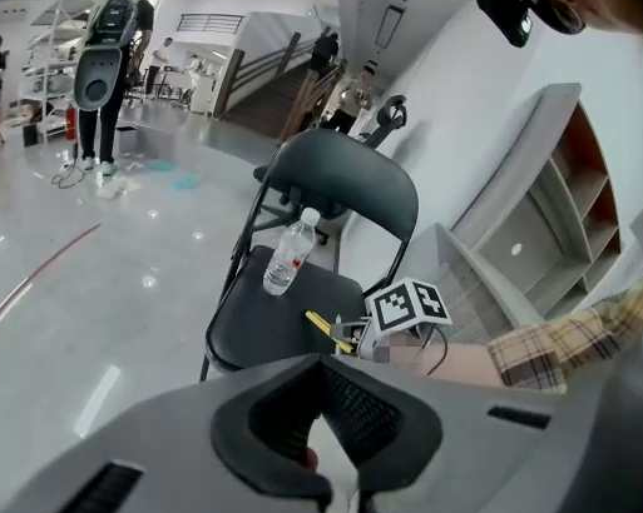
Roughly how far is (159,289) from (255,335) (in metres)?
0.747

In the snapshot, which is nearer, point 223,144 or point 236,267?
point 236,267

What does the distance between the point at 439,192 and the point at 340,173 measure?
0.357 meters

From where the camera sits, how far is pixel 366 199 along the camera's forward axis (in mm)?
503

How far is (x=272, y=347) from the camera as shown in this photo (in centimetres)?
34.6

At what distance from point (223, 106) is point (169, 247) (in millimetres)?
3310

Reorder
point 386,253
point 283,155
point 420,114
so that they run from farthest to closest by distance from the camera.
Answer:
point 420,114
point 386,253
point 283,155

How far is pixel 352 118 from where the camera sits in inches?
128.99

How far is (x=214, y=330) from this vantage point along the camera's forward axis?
316mm

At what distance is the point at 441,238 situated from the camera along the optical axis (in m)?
0.504

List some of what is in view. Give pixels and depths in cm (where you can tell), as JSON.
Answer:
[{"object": "knife", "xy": [325, 324]}, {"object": "chair", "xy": [256, 324], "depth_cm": 36.8}, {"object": "bottle", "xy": [288, 253], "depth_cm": 37.1}]

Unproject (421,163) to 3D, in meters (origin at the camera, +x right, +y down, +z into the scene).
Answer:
(0.444, -0.420, 0.742)

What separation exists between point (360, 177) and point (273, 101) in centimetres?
407.8

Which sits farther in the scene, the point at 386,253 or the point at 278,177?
the point at 386,253

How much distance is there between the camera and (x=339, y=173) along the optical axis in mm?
474

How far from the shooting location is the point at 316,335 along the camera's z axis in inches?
16.31

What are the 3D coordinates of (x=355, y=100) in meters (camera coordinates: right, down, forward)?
(0.651, -3.025, 3.063)

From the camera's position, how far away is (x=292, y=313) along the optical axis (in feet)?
1.426
